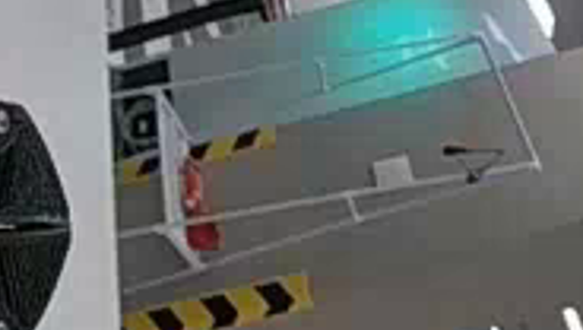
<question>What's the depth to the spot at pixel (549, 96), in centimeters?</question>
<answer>239 cm</answer>
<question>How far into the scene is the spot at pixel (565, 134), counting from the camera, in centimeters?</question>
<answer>229 cm</answer>
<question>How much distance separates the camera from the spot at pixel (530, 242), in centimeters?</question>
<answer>219 cm</answer>
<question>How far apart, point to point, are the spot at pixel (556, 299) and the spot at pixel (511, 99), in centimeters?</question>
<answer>82 cm</answer>
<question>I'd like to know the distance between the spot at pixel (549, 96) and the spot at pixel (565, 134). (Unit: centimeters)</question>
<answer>17 cm</answer>
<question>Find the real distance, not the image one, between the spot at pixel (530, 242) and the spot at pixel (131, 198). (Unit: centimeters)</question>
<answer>141 cm</answer>
